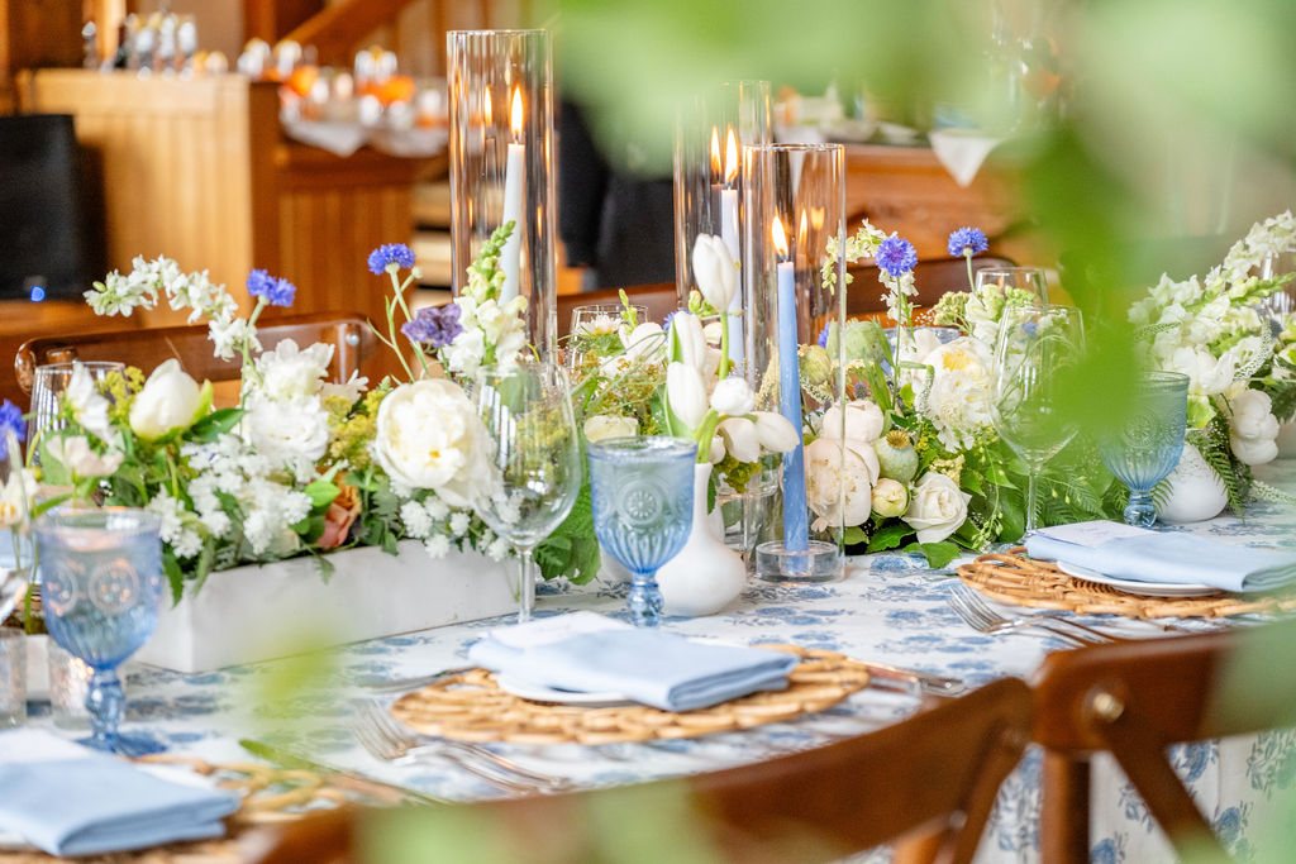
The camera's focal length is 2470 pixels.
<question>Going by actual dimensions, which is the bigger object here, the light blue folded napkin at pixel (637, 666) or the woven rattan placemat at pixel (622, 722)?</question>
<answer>the woven rattan placemat</answer>
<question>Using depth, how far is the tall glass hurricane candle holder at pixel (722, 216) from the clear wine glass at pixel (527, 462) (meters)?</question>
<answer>~0.5 m</answer>
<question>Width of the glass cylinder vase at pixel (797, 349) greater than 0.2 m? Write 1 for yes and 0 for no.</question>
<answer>0</answer>
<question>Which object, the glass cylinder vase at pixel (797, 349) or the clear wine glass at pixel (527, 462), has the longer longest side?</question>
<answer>the glass cylinder vase</answer>
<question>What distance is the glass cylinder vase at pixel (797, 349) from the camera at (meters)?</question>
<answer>~2.3 m</answer>
